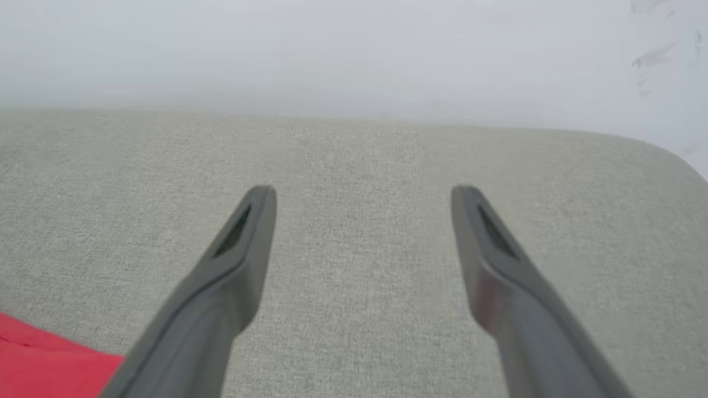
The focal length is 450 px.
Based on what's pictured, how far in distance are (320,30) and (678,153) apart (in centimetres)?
57.5

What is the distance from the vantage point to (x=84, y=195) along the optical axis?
1.239 ft

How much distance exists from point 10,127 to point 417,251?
0.475 m

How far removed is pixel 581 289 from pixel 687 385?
7.9 centimetres

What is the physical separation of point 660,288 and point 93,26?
2.425 feet

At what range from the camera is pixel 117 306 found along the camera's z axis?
0.294 m

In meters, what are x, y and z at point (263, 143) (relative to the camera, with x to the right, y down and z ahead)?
(-0.092, -0.058, 0.443)

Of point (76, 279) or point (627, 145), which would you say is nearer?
point (76, 279)

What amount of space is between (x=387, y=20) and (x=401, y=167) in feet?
0.860

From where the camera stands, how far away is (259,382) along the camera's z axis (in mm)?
259

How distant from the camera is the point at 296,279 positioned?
31.1 centimetres

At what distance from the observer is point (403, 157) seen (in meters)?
0.426

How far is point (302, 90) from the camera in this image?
65.2 centimetres

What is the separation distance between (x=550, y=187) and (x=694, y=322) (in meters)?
0.149

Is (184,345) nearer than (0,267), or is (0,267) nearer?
(184,345)

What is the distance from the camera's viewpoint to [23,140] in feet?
1.497

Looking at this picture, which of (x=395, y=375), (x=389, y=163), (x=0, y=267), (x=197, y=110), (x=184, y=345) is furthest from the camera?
(x=197, y=110)

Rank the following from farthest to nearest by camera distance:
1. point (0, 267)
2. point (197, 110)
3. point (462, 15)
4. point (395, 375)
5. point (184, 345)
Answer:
1. point (197, 110)
2. point (462, 15)
3. point (0, 267)
4. point (395, 375)
5. point (184, 345)

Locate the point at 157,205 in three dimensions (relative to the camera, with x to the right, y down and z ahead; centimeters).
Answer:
(-16.3, 0.5, 36.7)

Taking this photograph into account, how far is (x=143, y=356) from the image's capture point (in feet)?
0.216

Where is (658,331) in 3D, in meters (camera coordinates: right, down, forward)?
(0.200, 0.087, 0.286)

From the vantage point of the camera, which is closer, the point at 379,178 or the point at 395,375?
the point at 395,375

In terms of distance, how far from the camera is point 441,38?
1.901 feet
